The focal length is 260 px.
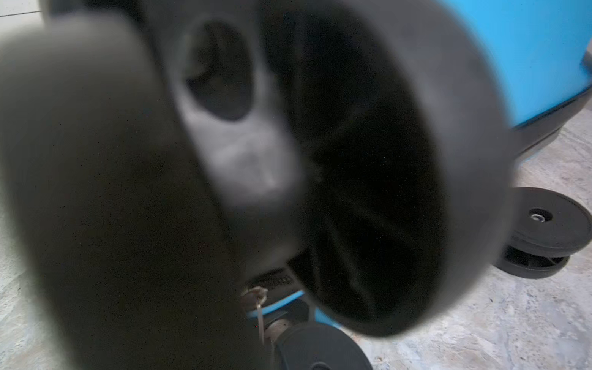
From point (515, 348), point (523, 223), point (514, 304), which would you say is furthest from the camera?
point (523, 223)

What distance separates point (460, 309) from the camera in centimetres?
19.9

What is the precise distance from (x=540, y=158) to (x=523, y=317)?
236mm

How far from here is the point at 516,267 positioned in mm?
222

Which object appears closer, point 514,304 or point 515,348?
point 515,348

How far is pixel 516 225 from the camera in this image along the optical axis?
0.225 m

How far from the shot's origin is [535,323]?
0.195 metres

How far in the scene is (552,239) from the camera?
8.44 inches

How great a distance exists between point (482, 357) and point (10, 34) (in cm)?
63.2

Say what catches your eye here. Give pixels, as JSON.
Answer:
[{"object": "blurred black wheel", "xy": [379, 160]}]

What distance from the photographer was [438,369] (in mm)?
168

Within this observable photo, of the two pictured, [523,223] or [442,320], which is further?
[523,223]

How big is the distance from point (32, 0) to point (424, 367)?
23.52 inches

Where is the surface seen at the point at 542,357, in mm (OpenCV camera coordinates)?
(152, 101, 177)

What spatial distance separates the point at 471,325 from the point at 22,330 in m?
0.346

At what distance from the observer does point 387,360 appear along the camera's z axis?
0.559 feet

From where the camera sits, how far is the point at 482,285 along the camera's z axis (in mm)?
216

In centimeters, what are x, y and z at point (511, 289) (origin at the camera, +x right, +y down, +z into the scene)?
(16.1, 7.5, 21.5)
